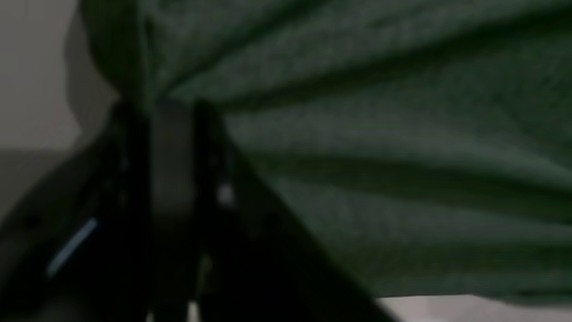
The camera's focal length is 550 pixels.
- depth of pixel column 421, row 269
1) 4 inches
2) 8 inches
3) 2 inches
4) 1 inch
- 2
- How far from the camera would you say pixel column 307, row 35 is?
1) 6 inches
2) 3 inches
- 1
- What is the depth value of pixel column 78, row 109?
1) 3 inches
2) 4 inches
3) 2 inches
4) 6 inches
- 4
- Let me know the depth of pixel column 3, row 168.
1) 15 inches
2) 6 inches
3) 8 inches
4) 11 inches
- 2
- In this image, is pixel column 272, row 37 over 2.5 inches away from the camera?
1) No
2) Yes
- 2
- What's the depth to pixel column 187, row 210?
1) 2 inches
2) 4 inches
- 2
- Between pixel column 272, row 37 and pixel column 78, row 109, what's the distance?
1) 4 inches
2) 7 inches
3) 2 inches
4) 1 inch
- 3
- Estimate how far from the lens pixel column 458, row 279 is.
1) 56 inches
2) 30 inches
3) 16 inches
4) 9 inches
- 4
